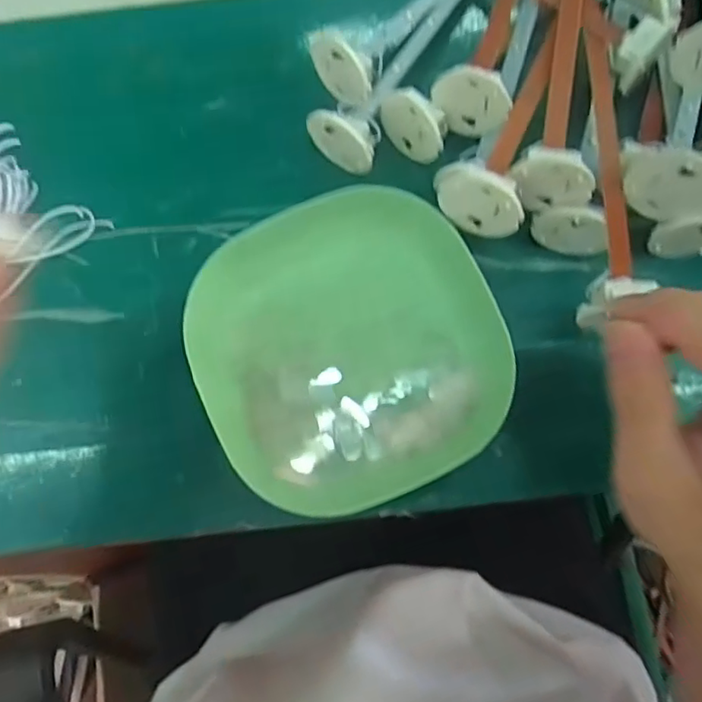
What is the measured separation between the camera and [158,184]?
1.088 feet

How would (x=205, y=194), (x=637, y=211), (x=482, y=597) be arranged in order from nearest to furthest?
(x=637, y=211), (x=205, y=194), (x=482, y=597)

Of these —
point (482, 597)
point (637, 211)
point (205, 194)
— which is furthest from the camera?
point (482, 597)

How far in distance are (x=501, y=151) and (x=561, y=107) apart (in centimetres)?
3.4

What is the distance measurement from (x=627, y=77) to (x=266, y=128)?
0.620 feet

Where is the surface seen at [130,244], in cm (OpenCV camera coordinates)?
(-11.9, -5.8, 32.4)

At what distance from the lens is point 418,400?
11.77 inches

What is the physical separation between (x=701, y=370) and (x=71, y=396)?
286mm

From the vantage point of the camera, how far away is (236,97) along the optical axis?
0.337m

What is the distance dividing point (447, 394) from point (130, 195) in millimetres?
203

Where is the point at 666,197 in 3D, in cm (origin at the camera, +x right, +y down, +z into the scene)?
(14.6, -7.1, 27.7)

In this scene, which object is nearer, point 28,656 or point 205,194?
point 205,194

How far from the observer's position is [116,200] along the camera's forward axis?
330mm

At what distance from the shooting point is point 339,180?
0.324 m

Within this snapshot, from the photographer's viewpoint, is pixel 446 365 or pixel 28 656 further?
pixel 28 656

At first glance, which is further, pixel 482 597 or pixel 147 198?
pixel 482 597

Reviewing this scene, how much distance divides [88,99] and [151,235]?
8.9 centimetres

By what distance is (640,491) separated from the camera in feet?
0.691

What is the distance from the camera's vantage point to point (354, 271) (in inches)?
12.13

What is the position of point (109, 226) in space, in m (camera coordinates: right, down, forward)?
(-0.131, -0.067, 0.325)

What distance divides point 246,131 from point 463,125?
0.391 ft

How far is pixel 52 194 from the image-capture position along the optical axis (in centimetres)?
32.8

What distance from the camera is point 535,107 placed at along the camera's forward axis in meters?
0.292
